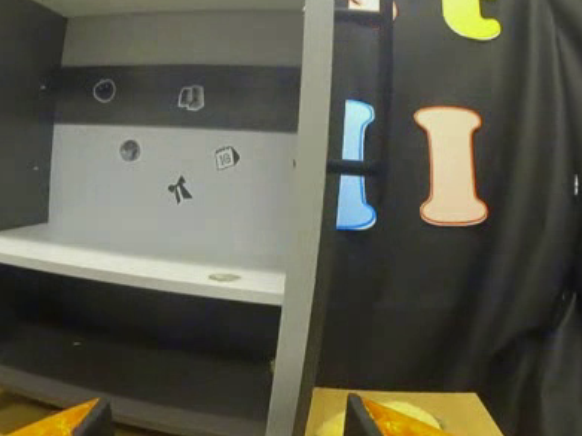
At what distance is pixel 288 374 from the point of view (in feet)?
0.86

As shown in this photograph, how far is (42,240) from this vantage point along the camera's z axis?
66.5 centimetres

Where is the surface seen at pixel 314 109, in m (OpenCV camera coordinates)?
(0.013, -0.065, 0.245)

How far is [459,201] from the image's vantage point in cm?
106.6

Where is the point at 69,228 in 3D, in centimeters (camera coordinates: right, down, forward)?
(-41.4, 2.4, 82.3)

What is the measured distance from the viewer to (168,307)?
2.518ft

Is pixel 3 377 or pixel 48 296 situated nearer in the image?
pixel 3 377

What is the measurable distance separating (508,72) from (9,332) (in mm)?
1289

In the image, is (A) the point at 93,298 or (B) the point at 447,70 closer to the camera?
(A) the point at 93,298

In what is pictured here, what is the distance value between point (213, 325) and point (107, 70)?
0.55 meters

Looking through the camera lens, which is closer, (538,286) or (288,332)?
(288,332)

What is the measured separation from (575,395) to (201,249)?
3.104ft

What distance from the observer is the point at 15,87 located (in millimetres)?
653

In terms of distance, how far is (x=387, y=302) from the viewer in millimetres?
1081

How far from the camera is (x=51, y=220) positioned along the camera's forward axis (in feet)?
2.70

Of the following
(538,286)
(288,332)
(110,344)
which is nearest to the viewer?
(288,332)

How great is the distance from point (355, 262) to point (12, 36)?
86.6 centimetres

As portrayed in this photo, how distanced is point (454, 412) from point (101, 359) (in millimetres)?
748

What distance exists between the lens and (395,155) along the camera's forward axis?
105.7 centimetres

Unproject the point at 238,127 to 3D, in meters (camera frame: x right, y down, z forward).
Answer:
(-0.086, -0.174, 0.784)

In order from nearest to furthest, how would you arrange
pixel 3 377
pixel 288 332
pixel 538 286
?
pixel 288 332
pixel 3 377
pixel 538 286

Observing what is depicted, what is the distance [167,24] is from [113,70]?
138 millimetres

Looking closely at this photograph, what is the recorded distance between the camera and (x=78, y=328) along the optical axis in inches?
30.53
